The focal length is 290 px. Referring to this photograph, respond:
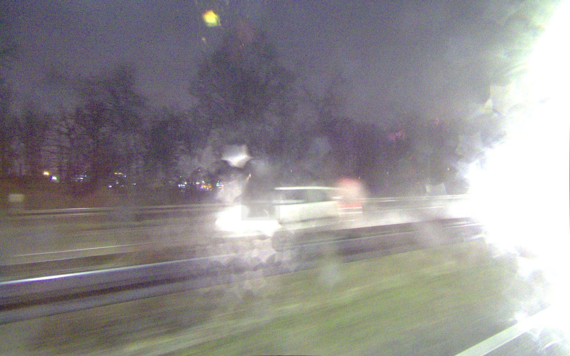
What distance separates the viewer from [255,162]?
25892 millimetres

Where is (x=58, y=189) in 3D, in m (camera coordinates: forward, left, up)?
(16.37, 12.83, -0.51)

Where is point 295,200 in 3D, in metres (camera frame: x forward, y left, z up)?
(8.50, -0.25, -0.57)

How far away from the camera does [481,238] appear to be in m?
6.33

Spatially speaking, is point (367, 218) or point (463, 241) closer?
point (463, 241)

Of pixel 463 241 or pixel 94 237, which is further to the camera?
pixel 94 237

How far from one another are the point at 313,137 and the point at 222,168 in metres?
9.10

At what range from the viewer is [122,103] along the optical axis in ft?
91.5

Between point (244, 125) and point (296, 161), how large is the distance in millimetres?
8641

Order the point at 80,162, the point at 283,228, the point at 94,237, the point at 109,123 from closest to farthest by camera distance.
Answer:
the point at 283,228 < the point at 94,237 < the point at 109,123 < the point at 80,162

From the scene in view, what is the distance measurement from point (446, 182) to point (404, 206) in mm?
14842

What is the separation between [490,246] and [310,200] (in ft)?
14.3

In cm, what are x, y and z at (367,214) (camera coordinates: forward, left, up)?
(997, -275, -114)

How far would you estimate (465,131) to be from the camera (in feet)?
128

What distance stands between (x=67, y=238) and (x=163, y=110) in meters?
17.8

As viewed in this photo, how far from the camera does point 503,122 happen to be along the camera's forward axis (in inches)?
1452

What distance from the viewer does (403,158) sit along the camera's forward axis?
25.0m

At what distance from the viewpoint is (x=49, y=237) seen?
993cm

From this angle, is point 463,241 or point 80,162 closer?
point 463,241

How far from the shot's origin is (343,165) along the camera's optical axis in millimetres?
28080

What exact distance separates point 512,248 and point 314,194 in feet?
15.5

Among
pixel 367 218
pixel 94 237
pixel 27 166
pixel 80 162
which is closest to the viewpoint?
pixel 367 218

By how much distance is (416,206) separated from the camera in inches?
843
